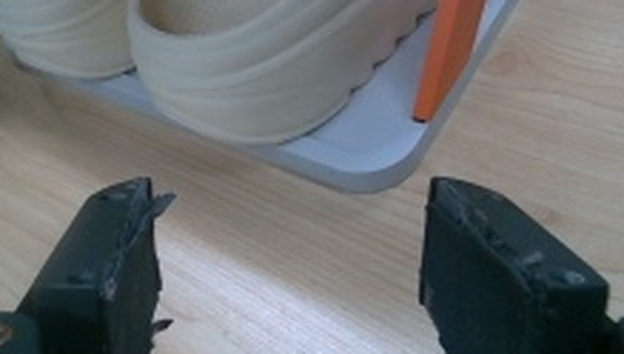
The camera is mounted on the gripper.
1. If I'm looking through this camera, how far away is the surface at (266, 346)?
20.5cm
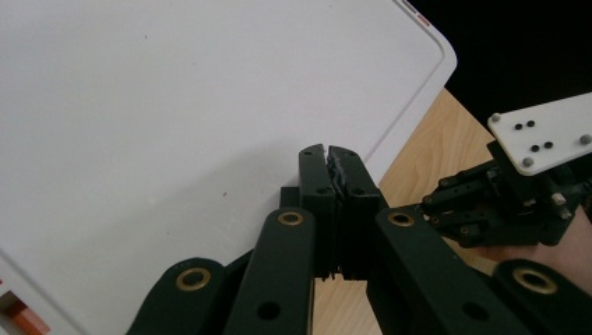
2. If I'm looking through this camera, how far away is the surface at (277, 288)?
5.2cm
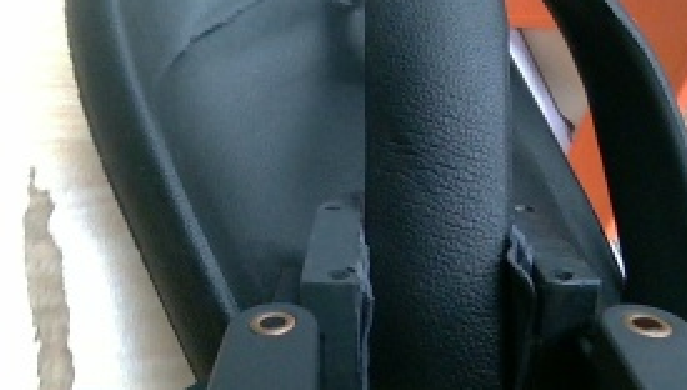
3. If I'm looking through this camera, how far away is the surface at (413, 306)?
7.9cm
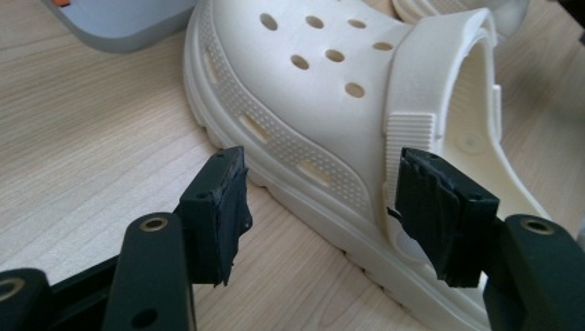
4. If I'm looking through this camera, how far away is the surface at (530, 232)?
6.4cm
